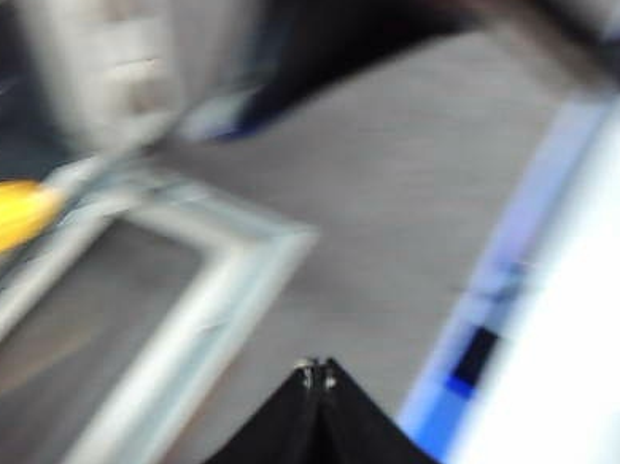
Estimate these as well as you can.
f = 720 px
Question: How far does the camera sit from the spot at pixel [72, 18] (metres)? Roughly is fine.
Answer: 0.42

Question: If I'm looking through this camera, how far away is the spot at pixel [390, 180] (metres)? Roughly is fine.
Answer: 0.54

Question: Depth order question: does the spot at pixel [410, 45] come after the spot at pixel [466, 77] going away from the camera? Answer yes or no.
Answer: No

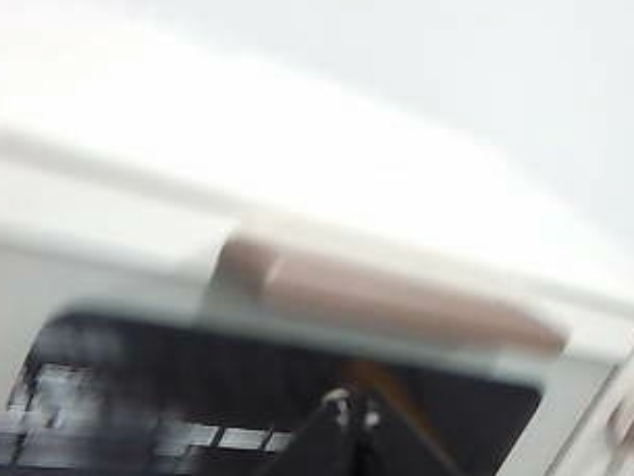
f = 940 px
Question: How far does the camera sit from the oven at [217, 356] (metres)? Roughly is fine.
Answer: 0.30

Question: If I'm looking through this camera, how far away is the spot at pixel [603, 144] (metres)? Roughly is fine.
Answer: 1.06

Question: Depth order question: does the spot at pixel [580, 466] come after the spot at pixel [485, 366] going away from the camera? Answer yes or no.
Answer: Yes

